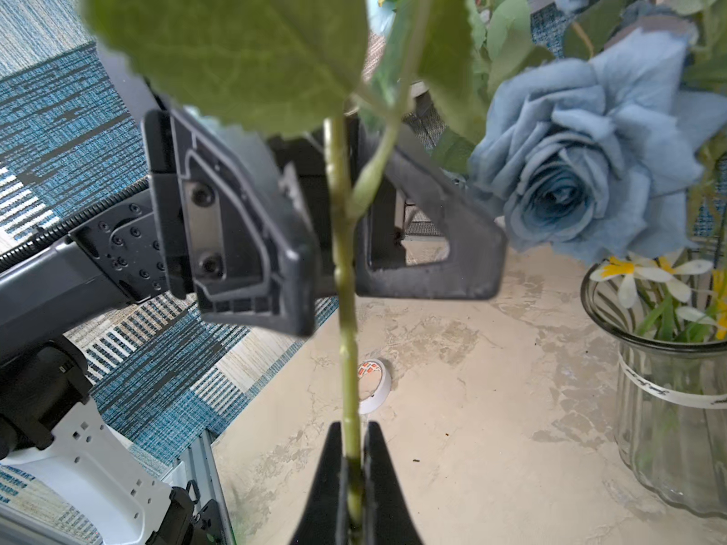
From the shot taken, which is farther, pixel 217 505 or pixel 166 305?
pixel 166 305

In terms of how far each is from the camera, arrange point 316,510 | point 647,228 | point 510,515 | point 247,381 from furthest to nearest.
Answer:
point 247,381, point 510,515, point 647,228, point 316,510

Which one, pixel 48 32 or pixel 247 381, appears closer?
pixel 48 32

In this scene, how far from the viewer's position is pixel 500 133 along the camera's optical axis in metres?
0.13

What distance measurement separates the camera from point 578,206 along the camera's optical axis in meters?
0.13

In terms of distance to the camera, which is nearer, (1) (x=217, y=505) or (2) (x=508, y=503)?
(2) (x=508, y=503)

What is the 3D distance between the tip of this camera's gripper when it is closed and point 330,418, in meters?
0.52

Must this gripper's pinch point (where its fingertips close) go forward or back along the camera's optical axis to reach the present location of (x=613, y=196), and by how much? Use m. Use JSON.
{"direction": "forward", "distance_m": 0.027}

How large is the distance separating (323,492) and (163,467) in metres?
0.88

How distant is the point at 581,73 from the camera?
11.3 cm

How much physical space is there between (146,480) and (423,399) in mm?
390

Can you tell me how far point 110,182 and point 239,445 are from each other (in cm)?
55.9

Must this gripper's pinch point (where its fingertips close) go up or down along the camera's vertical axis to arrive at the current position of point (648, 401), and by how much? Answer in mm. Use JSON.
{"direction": "down", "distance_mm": 40}

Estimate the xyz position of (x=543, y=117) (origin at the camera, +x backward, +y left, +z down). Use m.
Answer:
(-0.122, -0.072, -0.058)

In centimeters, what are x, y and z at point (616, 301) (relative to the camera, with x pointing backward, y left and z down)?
(-21.2, -17.7, 1.9)

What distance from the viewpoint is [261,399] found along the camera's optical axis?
72.8cm

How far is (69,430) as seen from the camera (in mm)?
319

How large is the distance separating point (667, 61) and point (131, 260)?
10.75 inches

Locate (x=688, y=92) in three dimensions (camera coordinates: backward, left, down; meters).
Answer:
(-0.116, -0.126, -0.065)

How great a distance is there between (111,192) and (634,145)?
0.78m

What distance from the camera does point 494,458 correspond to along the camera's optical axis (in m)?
0.38

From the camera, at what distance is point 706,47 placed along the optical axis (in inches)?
4.63

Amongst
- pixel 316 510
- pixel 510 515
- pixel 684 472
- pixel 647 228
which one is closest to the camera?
pixel 316 510

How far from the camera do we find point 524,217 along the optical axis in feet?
0.46

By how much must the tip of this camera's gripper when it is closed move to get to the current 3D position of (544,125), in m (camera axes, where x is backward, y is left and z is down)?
(-0.027, -0.071, -0.105)

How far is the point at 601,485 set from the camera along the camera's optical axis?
309mm

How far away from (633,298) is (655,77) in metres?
0.11
